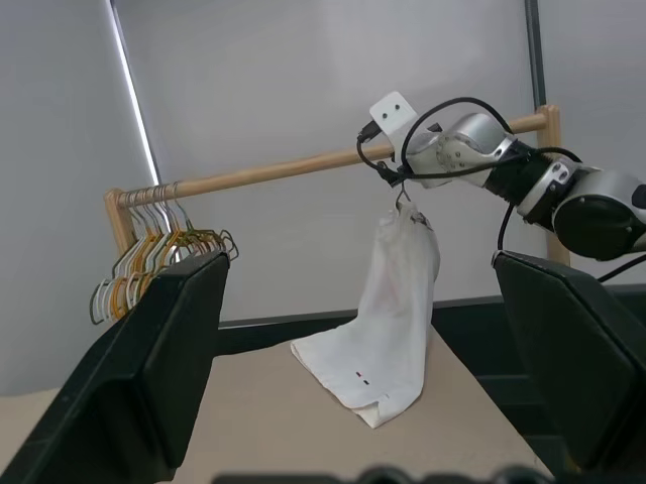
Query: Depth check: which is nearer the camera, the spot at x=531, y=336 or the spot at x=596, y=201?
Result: The spot at x=531, y=336 sits closer.
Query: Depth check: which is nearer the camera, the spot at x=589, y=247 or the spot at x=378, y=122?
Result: The spot at x=589, y=247 sits closer.
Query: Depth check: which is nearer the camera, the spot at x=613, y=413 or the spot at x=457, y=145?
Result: The spot at x=613, y=413 sits closer.
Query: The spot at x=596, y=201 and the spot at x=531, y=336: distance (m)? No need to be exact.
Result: Approximately 0.31 metres.
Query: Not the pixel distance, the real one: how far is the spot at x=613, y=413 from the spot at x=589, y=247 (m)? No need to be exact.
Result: About 0.35 metres apart.
